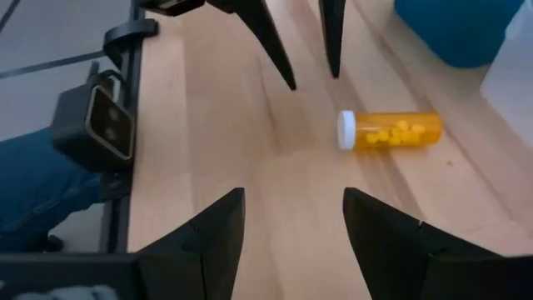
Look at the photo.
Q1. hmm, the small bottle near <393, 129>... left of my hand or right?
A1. Right for the small bottle near <393, 129>.

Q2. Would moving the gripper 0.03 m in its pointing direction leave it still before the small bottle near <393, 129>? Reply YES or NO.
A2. YES

